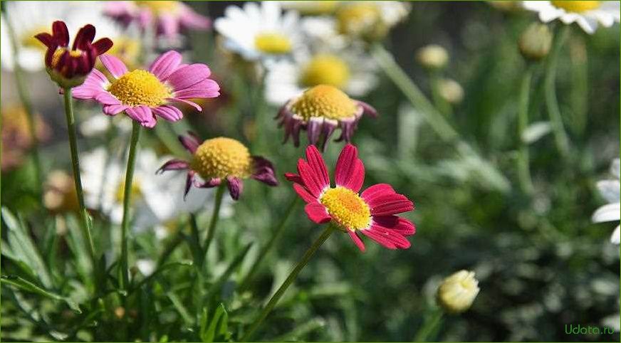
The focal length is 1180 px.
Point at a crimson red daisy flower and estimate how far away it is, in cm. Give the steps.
Location: (352, 202)
Opposite edges: (298, 165), (410, 235)
Apparent size = √((410 - 298)² + (235 - 165)²) = 132 px
Actual size ≈ 3.1 cm
Distance = focal length × actual size / apparent size = 1180 × 3.1 / 132 = 27.7 cm
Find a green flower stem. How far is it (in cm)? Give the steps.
Location: (78, 177)
Opposite edges: (64, 89), (95, 287)
Apparent size = √((95 - 64)² + (287 - 89)²) = 200 px
Actual size ≈ 4.5 cm
Distance = focal length × actual size / apparent size = 1180 × 4.5 / 200 = 26.6 cm
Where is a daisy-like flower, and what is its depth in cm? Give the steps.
Location: (149, 87)
Opposite edges: (73, 92), (217, 85)
Apparent size = √((217 - 73)² + (92 - 85)²) = 144 px
Actual size ≈ 3.4 cm
Distance = focal length × actual size / apparent size = 1180 × 3.4 / 144 = 27.9 cm
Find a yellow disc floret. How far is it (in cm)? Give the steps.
Location: (324, 104)
Opposite edges: (293, 103), (357, 104)
Apparent size = √((357 - 293)² + (104 - 103)²) = 64 px
Actual size ≈ 1.7 cm
Distance = focal length × actual size / apparent size = 1180 × 1.7 / 64 = 31.3 cm
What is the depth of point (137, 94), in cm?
27.6
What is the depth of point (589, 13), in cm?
35.9
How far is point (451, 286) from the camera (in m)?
0.309
